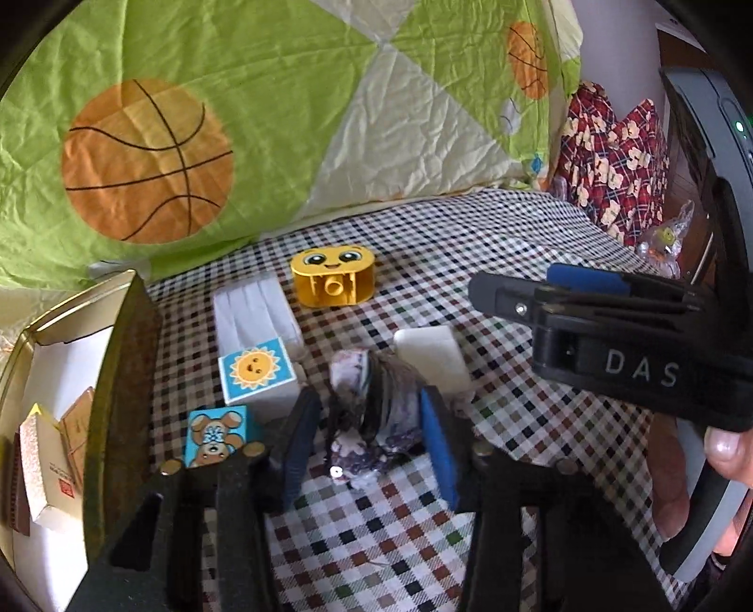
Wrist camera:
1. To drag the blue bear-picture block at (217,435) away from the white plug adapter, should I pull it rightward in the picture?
no
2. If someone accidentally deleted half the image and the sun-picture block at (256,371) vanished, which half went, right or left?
left
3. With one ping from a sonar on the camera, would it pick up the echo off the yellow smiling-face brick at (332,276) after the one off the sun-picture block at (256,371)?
yes
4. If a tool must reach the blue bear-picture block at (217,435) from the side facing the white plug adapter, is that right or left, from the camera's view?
right
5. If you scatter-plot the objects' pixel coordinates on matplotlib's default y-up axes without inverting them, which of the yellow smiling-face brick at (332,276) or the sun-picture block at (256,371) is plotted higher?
the sun-picture block
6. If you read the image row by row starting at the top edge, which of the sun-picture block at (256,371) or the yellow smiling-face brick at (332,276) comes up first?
the yellow smiling-face brick
